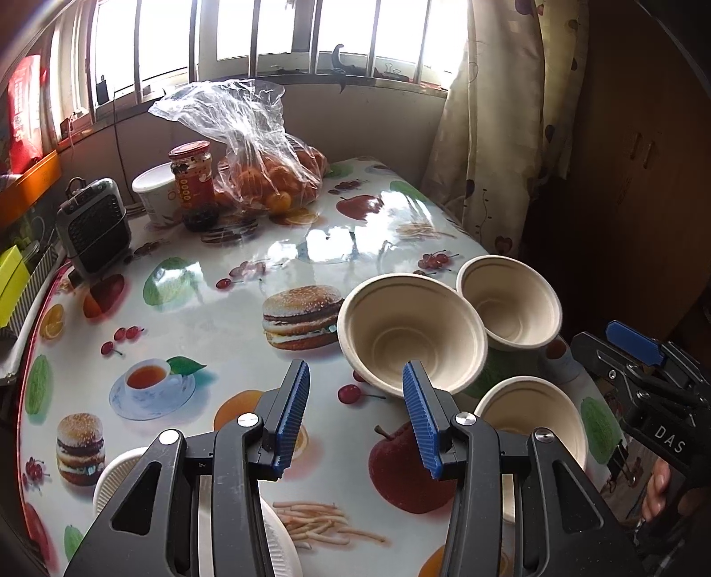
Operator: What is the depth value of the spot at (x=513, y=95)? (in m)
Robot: About 0.359 metres.
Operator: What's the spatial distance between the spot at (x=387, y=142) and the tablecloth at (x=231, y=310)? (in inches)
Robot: About 23.7 inches.
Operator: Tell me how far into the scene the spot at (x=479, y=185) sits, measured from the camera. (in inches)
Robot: About 19.5 inches.
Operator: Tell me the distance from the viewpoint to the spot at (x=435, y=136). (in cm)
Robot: About 66.4 centimetres.
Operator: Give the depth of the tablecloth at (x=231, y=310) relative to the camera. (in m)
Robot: About 0.277 metres.
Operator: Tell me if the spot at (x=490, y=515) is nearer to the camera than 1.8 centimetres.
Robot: No.
